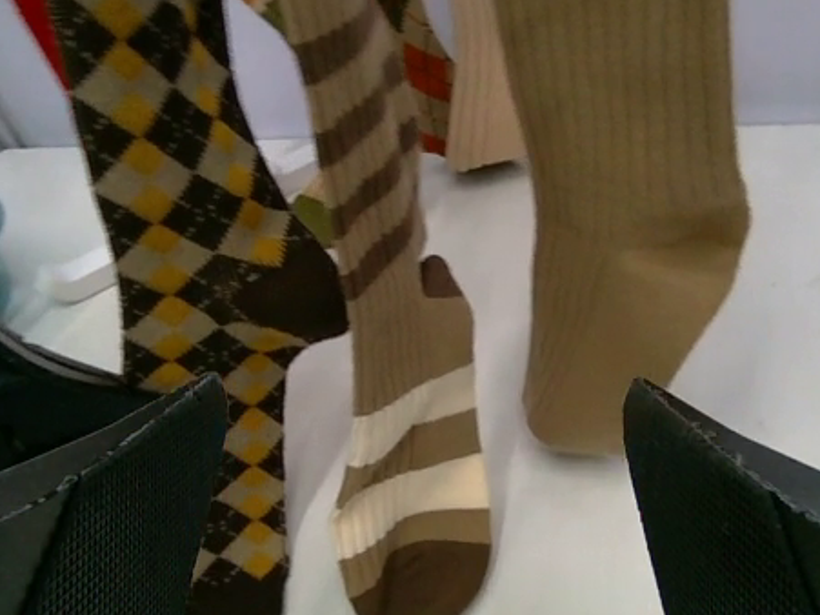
Forward gap along the gripper's pointing direction between gripper tips and the striped sock at (410, 523)? I need it in cm. Format: JSON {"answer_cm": 4.3}
From the tips of the fingers, how far forward along the approach axis is the argyle sock at (228, 286)? I need it in cm. Format: JSON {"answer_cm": 10.1}
Need the left-right offset of the striped sock at (410, 523) wrt the fingertips. I need it in cm. Format: JSON Use signs: + is left. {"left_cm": 0.8}
Tell me the sideways offset of the argyle sock at (228, 286) relative to the end effector. I need it in cm. Format: JSON Use signs: + is left. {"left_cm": 7.8}
